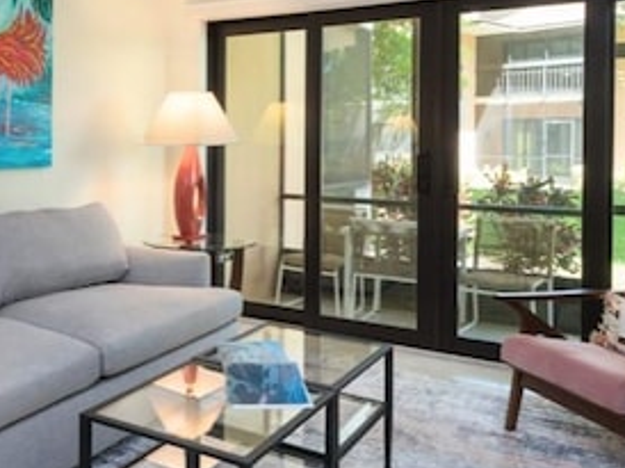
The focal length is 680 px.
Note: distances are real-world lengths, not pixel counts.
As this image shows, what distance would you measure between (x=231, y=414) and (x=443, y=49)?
249 cm

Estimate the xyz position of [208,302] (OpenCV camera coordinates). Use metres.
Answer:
(-0.48, 0.30, 3.10)

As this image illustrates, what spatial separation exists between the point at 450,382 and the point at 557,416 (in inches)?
20.4

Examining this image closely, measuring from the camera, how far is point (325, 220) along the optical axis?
4235 mm

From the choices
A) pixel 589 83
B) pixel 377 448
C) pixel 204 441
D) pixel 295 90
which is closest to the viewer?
pixel 204 441

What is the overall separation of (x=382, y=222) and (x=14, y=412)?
2483mm

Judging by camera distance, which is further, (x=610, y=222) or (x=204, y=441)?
(x=610, y=222)

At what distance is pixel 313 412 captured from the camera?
1.99 meters

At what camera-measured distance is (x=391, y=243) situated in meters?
4.08

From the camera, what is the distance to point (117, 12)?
12.5 feet

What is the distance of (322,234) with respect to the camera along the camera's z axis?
426 centimetres

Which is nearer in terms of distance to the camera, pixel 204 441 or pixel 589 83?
pixel 204 441

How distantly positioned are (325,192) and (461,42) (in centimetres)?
118

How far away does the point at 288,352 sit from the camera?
2510mm

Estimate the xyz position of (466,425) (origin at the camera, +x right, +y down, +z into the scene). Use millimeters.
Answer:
(602, 761, 3030)

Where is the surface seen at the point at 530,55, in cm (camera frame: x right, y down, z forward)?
(109, -92, 359)

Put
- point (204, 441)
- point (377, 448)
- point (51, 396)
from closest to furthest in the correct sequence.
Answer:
point (204, 441) < point (51, 396) < point (377, 448)

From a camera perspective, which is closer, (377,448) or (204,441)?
(204,441)

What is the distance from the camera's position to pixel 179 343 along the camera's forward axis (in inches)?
113

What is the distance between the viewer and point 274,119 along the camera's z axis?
431 centimetres

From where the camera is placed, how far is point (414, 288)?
4.02 meters

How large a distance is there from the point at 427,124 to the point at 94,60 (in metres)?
1.90

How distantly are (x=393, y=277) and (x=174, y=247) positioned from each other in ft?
4.17
